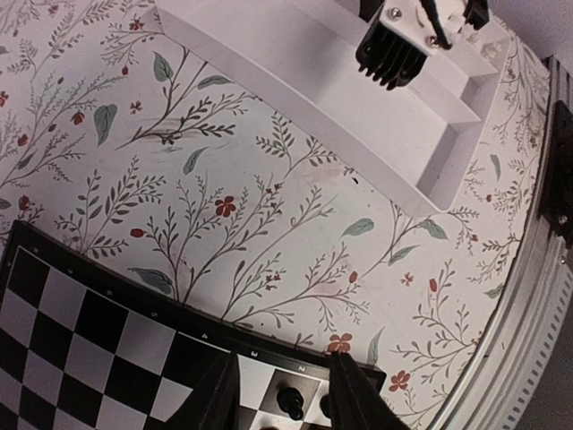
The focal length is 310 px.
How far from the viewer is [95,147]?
7.46 inches

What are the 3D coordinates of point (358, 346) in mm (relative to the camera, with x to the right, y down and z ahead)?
(53, 96, 198)

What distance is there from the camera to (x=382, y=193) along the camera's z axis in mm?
219

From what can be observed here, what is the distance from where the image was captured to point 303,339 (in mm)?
193

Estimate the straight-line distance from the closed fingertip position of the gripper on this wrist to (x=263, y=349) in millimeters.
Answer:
86

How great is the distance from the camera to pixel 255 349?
0.562ft

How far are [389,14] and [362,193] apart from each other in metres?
0.124

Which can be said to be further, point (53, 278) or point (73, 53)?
point (73, 53)

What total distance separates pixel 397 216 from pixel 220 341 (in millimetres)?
152

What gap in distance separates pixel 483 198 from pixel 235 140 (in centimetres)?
22.1

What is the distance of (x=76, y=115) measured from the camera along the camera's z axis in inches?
7.49

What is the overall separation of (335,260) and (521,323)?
216mm

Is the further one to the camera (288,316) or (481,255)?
(481,255)

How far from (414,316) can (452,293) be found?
1.61 inches

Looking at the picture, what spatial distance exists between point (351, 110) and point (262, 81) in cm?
7.4

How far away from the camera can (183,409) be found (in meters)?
0.059

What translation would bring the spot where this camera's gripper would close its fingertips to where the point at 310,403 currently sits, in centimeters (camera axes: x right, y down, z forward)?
(1.7, 7.3, 7.7)

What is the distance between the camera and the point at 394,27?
0.130 meters

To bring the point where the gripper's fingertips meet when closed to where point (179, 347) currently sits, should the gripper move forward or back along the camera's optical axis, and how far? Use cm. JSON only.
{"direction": "forward", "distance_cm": 7.0}

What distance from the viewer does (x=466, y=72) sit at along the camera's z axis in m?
0.255

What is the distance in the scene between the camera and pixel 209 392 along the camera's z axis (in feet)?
0.220

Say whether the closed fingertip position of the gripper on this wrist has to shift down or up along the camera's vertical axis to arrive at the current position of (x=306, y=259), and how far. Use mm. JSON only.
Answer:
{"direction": "up", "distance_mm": 19}

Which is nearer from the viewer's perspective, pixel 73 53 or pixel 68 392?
pixel 68 392

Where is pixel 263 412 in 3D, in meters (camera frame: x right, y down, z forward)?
(-0.013, 0.127, 0.164)

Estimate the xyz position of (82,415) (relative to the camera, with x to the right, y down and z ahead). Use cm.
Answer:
(-13.5, 13.7, 14.2)
